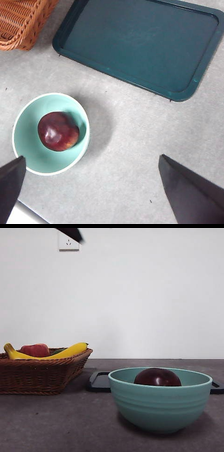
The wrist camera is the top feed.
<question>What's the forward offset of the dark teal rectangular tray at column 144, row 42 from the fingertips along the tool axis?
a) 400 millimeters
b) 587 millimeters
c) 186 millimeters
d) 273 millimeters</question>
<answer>d</answer>
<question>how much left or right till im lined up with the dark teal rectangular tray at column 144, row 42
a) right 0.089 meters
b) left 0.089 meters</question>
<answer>a</answer>
